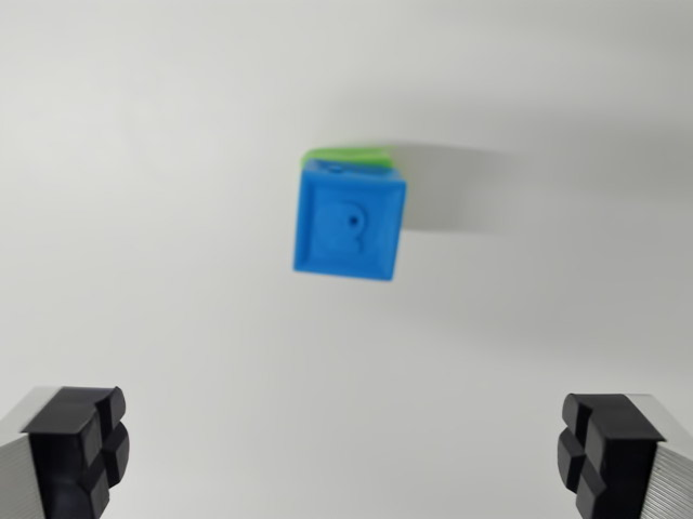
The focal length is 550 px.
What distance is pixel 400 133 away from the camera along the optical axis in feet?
1.199

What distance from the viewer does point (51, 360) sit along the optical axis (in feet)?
1.351

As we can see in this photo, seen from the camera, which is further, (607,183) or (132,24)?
(607,183)

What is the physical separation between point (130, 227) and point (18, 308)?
0.106 metres

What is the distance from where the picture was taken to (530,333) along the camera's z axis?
0.407 metres

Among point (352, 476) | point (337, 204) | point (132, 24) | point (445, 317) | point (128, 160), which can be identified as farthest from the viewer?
point (352, 476)

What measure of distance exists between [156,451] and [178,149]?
237 mm

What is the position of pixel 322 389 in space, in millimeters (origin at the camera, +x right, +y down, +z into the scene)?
(-26, 99, 420)

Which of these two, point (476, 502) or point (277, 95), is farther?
point (476, 502)

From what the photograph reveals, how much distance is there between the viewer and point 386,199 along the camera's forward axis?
276 mm

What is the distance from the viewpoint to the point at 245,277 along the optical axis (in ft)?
1.293

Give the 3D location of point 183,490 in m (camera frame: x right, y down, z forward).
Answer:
(-0.138, 0.185, 0.444)

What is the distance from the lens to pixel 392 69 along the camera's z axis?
35.4 cm

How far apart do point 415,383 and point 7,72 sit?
13.81 inches

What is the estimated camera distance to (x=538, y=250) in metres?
0.389

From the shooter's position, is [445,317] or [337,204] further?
[445,317]

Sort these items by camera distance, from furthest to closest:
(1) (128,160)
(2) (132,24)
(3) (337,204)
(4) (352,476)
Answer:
1. (4) (352,476)
2. (1) (128,160)
3. (2) (132,24)
4. (3) (337,204)

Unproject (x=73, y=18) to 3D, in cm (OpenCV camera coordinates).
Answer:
(-17.7, -15.2, 34.6)

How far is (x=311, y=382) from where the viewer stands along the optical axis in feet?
1.371

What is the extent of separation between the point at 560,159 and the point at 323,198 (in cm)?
18.4

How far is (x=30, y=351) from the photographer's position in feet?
1.344

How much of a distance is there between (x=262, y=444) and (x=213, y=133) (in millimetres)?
240

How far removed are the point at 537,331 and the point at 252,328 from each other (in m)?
0.210
